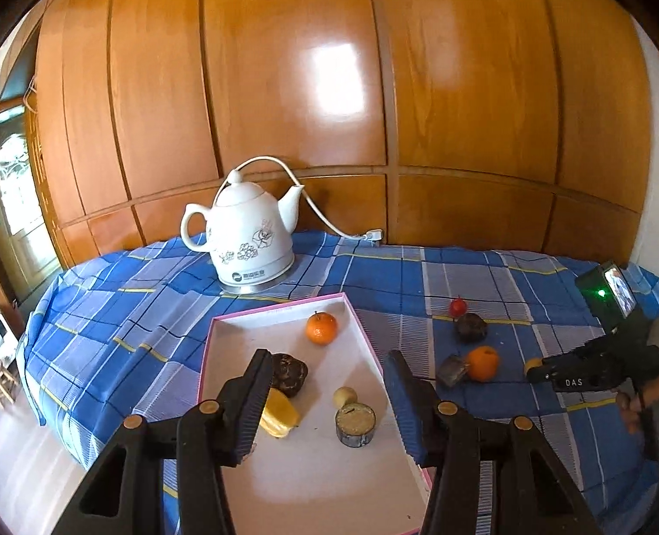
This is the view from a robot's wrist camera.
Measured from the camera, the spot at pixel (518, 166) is 41.9 centimetres away.
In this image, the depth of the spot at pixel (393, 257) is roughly 50.0 centimetres.
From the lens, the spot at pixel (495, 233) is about 50.5 centimetres away.
